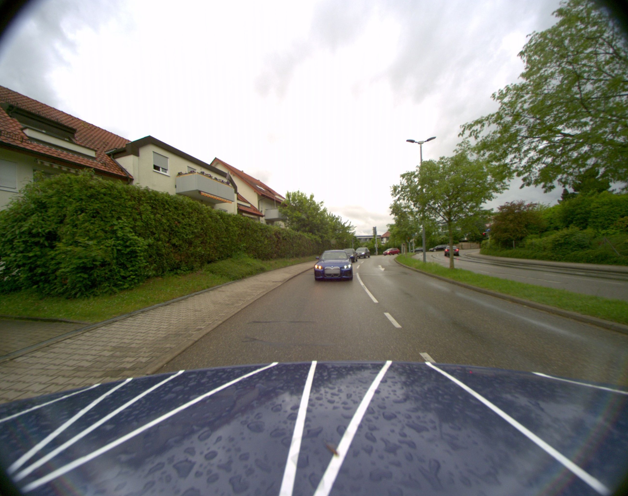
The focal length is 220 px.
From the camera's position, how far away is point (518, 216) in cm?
2333

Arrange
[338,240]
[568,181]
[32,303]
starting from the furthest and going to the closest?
[338,240]
[32,303]
[568,181]

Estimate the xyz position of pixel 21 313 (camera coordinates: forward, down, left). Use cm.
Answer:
(563, 167, 744)

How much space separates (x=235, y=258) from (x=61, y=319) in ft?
26.6

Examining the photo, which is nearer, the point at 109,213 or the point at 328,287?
the point at 109,213

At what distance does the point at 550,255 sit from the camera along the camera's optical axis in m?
16.9

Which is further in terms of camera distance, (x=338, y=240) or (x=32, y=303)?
(x=338, y=240)

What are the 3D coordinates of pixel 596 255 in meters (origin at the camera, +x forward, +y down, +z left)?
(13.68, 0.49, -17.51)

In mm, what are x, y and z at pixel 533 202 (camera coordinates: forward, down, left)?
(22640, -4616, -22471)

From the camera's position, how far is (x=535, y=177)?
560cm

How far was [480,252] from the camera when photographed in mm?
33133

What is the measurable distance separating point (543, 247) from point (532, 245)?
6.17 ft

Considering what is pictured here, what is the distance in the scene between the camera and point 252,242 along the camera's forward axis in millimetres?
14559

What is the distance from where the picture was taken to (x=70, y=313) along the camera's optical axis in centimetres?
526

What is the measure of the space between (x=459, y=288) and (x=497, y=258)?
20294mm

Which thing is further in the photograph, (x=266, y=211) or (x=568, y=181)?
(x=266, y=211)

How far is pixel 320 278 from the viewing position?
10.9 m

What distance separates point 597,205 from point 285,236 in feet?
79.5

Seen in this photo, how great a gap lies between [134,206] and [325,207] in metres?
26.3

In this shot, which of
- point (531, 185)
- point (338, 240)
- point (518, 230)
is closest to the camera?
point (531, 185)

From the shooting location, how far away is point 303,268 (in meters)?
17.2

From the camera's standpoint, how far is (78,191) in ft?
19.2

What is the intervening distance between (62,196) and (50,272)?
79.6 inches
